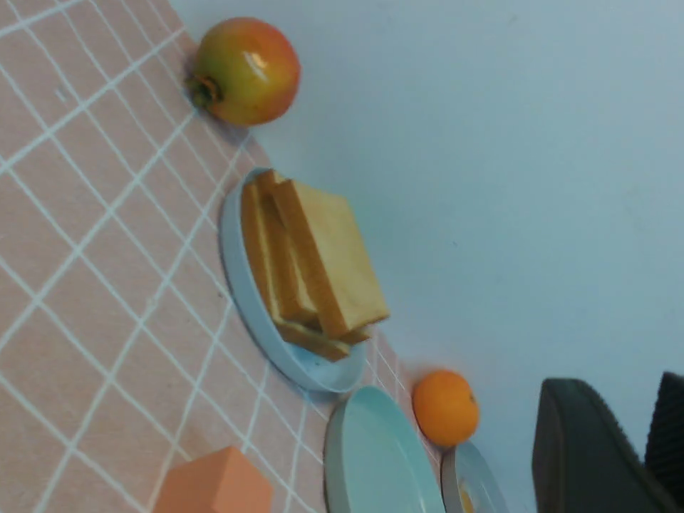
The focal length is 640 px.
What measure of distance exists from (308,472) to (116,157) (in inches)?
9.62

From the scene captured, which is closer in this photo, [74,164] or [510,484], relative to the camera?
[74,164]

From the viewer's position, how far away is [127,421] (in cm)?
29.8

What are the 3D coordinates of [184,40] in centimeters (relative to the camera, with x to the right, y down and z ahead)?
(-12.4, -17.1, 52.3)

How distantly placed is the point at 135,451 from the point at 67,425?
0.135 feet

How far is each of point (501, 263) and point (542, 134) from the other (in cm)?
13.1

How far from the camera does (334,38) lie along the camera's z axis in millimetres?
525

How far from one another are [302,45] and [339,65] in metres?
0.034

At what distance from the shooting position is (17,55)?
1.034 feet

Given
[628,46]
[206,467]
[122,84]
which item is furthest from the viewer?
[628,46]

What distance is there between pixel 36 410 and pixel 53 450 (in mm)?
17

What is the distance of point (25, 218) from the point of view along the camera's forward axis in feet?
0.930

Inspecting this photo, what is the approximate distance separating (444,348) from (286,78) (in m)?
0.326

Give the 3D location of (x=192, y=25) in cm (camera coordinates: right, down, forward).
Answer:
(-12.2, -18.9, 53.7)

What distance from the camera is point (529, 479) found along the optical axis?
753 millimetres

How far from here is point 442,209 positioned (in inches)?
23.25

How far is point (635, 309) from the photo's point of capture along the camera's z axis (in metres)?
0.618

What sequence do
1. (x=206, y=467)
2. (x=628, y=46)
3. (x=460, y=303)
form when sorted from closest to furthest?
1. (x=206, y=467)
2. (x=628, y=46)
3. (x=460, y=303)

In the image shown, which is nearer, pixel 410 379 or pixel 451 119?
pixel 451 119

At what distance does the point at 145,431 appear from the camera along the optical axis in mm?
309

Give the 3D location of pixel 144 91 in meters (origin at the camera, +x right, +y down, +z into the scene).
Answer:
(-0.127, -0.106, 0.425)

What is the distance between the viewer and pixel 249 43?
46.9cm

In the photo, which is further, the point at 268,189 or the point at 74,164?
the point at 268,189
